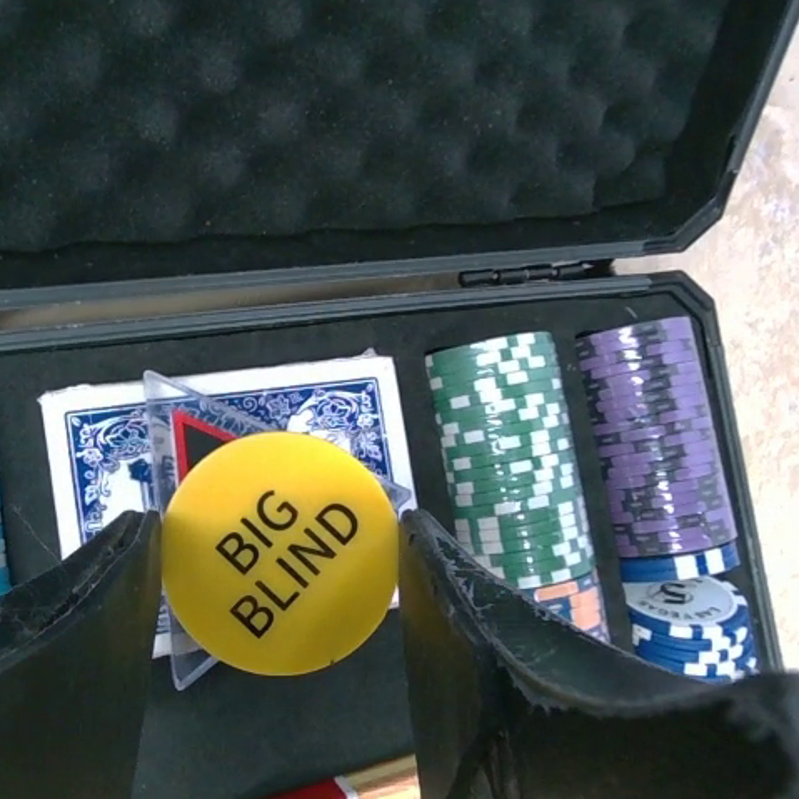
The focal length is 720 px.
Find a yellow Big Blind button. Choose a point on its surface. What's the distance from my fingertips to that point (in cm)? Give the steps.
Where the fingertips would meet: at (281, 527), depth ~ 14.8 cm
Yellow Big Blind button: at (281, 516), depth ~ 14.4 cm
Ahead = object depth - fingertip depth = 14.4 - 14.8 = -0.4 cm
Right of the fingertips ~ 0.0 cm
Down from the fingertips ~ -0.3 cm
Straight-line distance = sqrt(ahead**2 + right**2 + down**2) = sqrt((-0.4)**2 + 0.0**2 + (-0.3)**2) = 0.5 cm
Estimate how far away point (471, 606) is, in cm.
9.2
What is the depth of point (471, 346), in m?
0.19
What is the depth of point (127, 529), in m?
0.13
